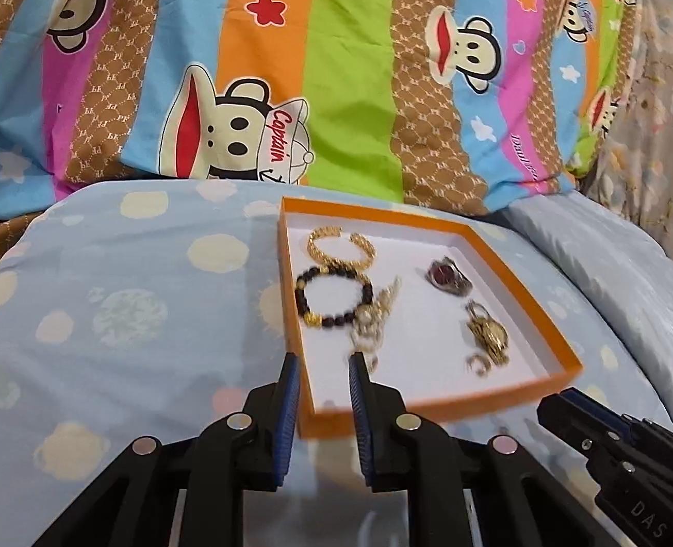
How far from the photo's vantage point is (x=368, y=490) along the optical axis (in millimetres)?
125

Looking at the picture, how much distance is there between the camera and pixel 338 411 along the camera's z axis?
12.2 centimetres

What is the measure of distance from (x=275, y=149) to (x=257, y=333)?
0.303 metres

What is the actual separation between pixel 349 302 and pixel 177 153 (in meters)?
0.316

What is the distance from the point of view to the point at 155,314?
177mm

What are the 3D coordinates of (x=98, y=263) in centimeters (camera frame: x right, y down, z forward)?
(-18.3, -0.9, 19.5)

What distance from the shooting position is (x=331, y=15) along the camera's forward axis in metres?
0.397

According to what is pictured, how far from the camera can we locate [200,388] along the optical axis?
149 millimetres

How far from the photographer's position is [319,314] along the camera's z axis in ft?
0.698

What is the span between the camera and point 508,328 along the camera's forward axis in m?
0.249

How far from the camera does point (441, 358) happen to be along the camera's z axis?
0.675 feet

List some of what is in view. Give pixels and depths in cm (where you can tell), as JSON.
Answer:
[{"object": "gold watch", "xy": [489, 336], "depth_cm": 21.6}, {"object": "pale chain", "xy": [376, 320]}, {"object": "blue dotted cushion", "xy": [118, 315], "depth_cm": 16.6}, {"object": "striped cartoon quilt", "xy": [324, 73], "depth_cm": 41.0}, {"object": "orange tray", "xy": [514, 284], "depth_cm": 26.4}, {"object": "gold cuff bracelet", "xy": [340, 248]}]

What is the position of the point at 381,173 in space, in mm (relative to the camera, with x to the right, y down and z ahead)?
(68, -148, 453)

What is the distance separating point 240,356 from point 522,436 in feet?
0.609

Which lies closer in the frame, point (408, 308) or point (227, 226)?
point (408, 308)

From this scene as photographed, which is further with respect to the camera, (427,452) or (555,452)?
(555,452)

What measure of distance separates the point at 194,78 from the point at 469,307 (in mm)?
418

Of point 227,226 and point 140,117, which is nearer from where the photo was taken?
point 227,226
